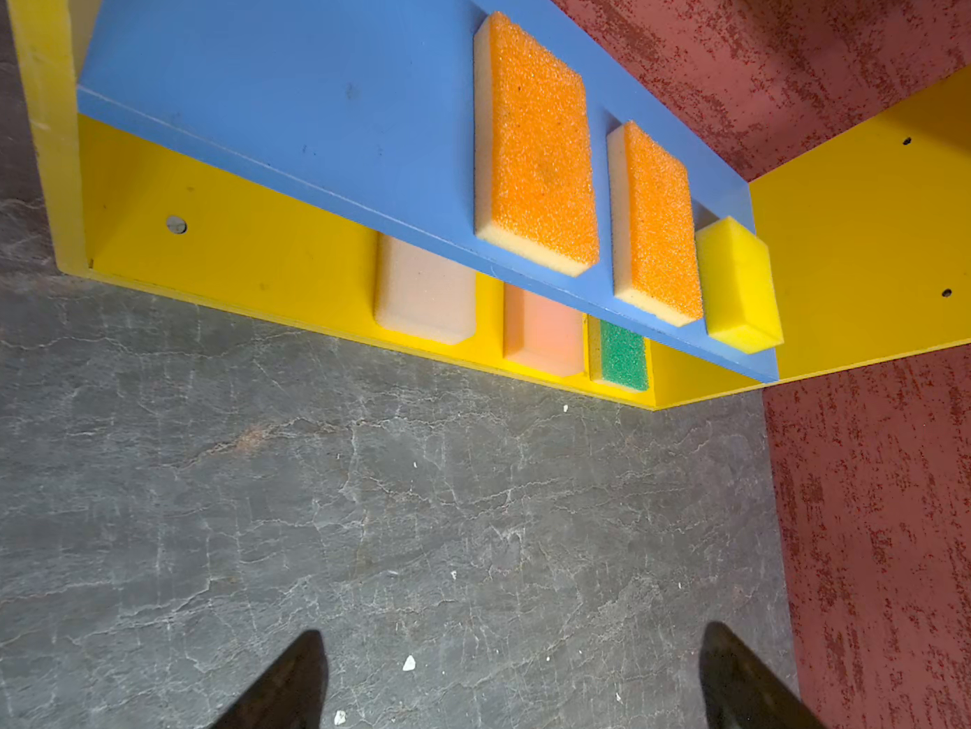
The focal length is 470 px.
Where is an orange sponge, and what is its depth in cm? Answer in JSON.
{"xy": [535, 156], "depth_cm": 24.0}
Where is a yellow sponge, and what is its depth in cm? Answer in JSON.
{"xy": [731, 253], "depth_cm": 35.9}
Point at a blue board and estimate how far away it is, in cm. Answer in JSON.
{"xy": [297, 75], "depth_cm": 18.7}
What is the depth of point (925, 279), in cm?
36.6
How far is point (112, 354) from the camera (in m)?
0.246
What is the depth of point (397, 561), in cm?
32.0
